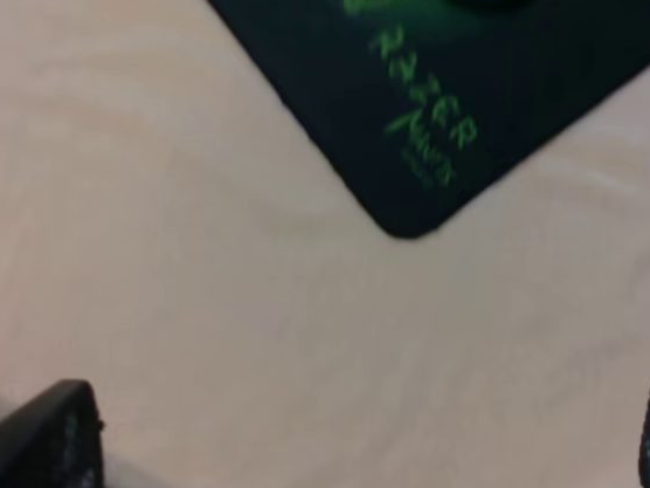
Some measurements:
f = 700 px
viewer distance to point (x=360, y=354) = 342 mm.
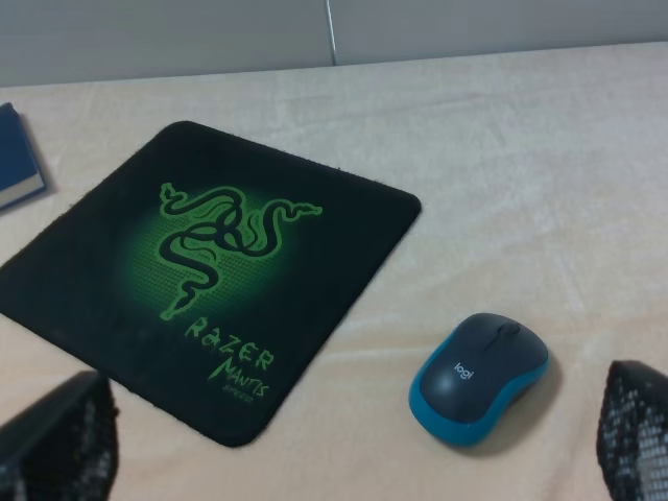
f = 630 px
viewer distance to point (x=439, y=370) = 376 mm.
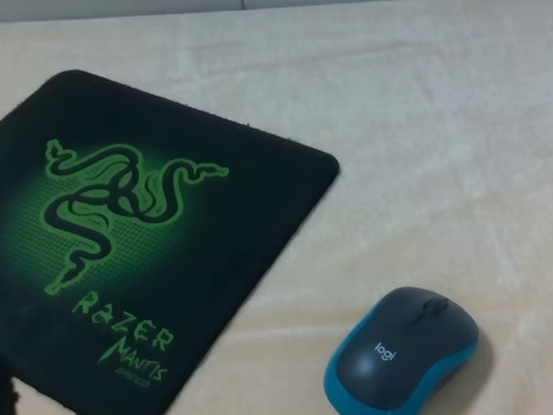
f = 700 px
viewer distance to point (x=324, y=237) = 479 mm.
